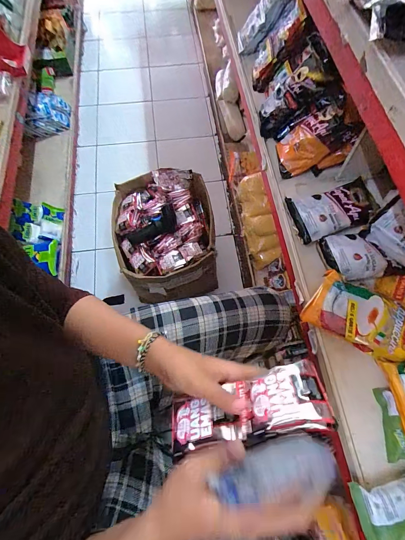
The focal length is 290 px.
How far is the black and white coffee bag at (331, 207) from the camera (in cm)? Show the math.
Opposite edges: (293, 223), (372, 196)
Physical size ≈ 19.7 cm
Size in the image = √((372 - 293)² + (223 - 196)²) = 83 px
Depth = focal length · physical size / size in the image = 290 · 19.7 / 83 = 68.8 cm
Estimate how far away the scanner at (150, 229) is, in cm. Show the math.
Opposite edges: (130, 243), (174, 209)
Physical size ≈ 17.0 cm
Size in the image = √((174 - 130)² + (243 - 209)²) = 56 px
Depth = focal length · physical size / size in the image = 290 · 17.0 / 56 = 88.0 cm
